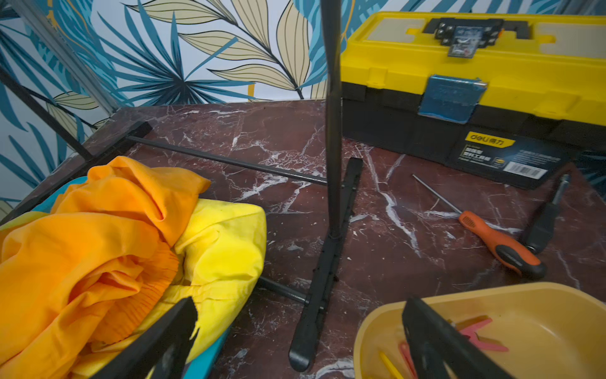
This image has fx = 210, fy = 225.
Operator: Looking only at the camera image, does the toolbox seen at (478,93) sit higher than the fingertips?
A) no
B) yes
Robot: B
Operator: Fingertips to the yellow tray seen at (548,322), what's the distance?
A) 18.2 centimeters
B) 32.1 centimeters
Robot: B
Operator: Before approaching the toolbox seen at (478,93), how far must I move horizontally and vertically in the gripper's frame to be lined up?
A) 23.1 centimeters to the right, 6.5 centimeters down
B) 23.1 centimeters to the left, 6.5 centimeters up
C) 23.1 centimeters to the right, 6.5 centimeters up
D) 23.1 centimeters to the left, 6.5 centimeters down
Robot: C
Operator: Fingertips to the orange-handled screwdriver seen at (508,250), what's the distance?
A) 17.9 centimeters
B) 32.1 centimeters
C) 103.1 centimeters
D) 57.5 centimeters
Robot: B
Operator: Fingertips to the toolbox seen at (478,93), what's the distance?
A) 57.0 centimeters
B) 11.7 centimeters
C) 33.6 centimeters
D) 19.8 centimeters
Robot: C
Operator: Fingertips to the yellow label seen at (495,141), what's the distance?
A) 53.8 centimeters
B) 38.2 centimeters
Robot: B
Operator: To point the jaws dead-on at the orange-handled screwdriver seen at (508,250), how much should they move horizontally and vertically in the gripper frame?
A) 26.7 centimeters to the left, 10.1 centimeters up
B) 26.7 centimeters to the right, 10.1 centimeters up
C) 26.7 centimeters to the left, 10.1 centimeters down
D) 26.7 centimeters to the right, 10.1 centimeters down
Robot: D
